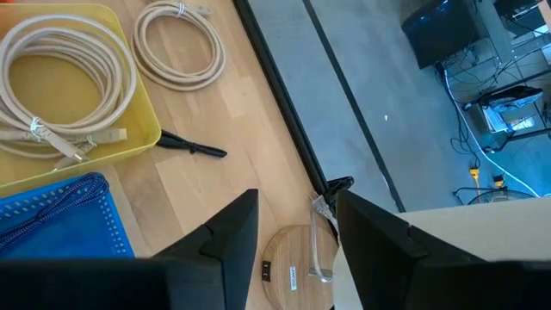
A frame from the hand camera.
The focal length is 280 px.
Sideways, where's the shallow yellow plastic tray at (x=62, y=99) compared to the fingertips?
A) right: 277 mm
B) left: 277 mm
B
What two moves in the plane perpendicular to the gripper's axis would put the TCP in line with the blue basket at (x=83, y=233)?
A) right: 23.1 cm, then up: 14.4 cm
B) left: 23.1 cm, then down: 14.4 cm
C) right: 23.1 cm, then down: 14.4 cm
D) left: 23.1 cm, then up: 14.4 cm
B
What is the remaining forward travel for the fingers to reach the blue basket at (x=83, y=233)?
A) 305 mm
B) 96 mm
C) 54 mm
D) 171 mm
D
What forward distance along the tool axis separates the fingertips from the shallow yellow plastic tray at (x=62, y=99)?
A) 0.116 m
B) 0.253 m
B
